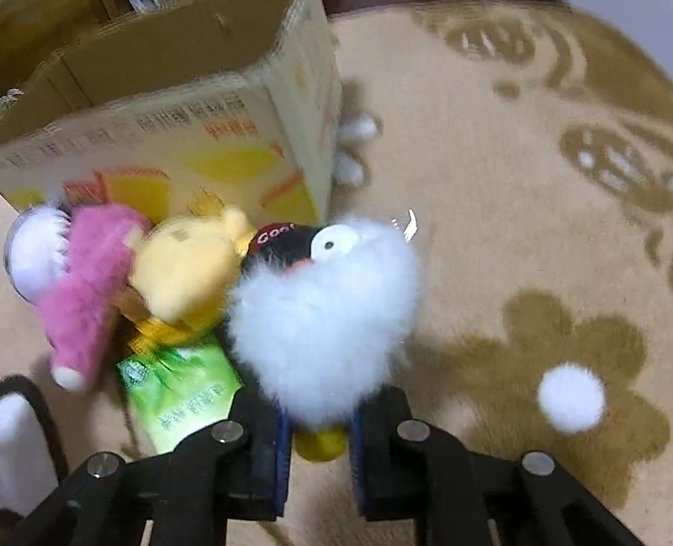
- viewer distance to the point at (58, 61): 267 mm.
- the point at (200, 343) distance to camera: 187 mm.
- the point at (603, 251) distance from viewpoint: 198 mm.
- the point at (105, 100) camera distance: 316 mm.
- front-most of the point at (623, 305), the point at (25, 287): The point at (623, 305).
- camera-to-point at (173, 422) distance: 167 mm.
